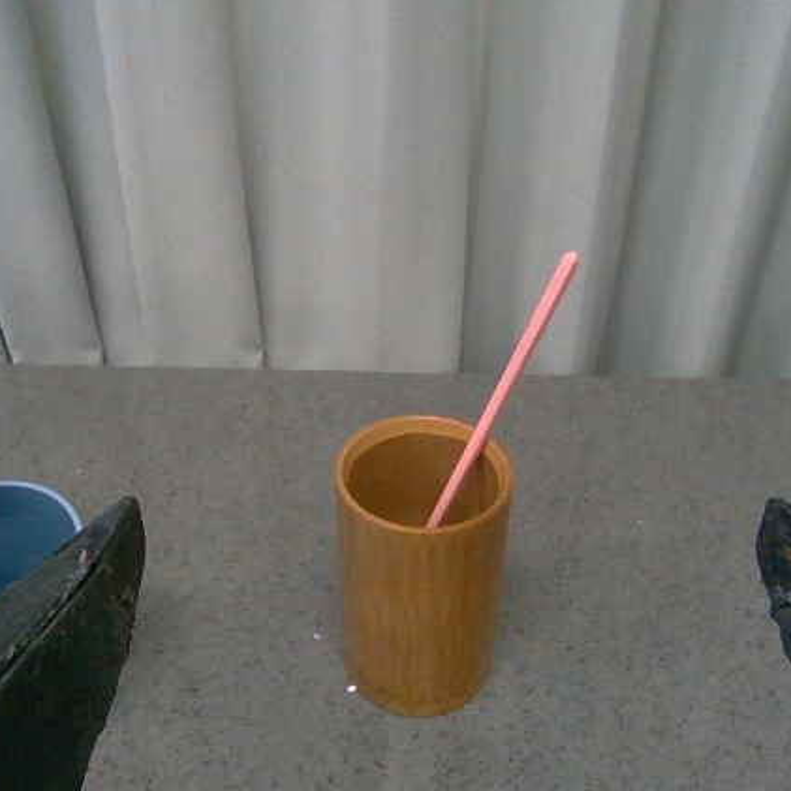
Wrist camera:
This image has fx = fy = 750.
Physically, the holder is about 5.8 inches in length.
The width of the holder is 2.9 inches.
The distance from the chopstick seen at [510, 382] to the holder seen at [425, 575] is 3.8 inches.
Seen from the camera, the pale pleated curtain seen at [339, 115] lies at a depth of 21.5 inches.
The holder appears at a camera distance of 12.6 inches.
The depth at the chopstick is 13.7 inches.
